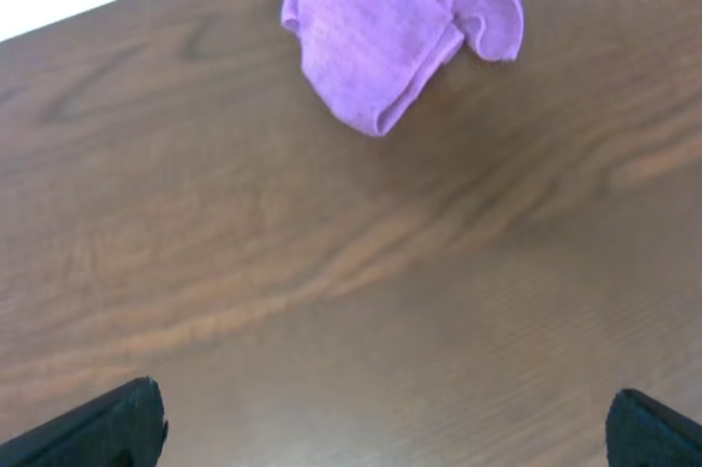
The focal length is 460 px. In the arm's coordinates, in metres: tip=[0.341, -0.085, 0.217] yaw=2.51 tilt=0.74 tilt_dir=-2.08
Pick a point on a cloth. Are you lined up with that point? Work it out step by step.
Cloth: pixel (378, 43)
Going straight down, the gripper lands at: (419, 404)
Offset right in the picture: about -0.027 m
Offset up in the picture: about 0.260 m
Picture right, in the arm's axes = (cos(yaw), sin(yaw)) = (cos(2.51), sin(2.51)) = (-0.807, 0.590)
Picture up, in the arm's axes = (-sin(yaw), cos(yaw)) = (-0.590, -0.807)
Move = offset right * picture right + offset up * picture up = -0.027 * (-0.807, 0.590) + 0.260 * (-0.590, -0.807) = (-0.132, -0.226) m
Goal = tip + move = (0.341, -0.085) + (-0.132, -0.226) = (0.209, -0.311) m
Length of the move = sqrt((-0.132)^2 + (-0.226)^2) = 0.262 m
Lined up (within 0.02 m)? 0.262 >= 0.02, so no
